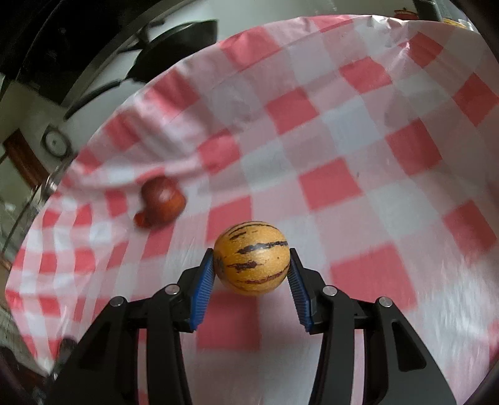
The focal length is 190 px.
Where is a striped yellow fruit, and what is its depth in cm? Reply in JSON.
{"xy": [252, 252], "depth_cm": 9.2}
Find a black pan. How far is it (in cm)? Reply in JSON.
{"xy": [153, 65], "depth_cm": 32.7}
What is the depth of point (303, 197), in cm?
18.7
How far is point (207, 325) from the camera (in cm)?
13.3
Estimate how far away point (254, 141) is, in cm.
23.7
